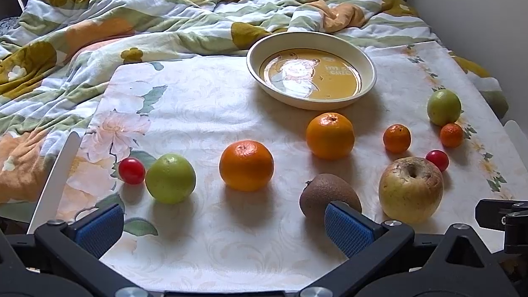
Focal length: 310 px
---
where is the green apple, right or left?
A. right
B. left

B

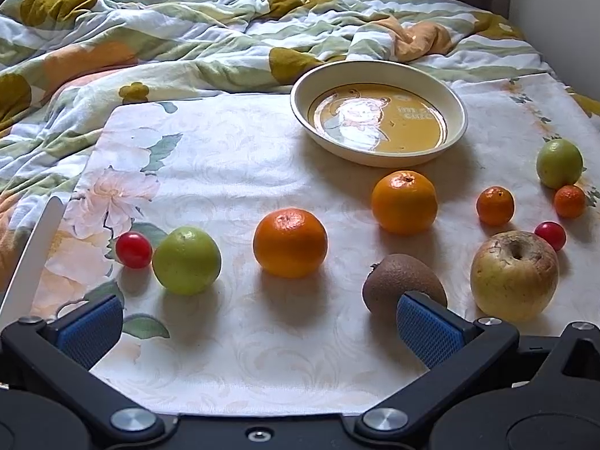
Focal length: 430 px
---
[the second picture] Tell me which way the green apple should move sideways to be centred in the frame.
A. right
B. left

A

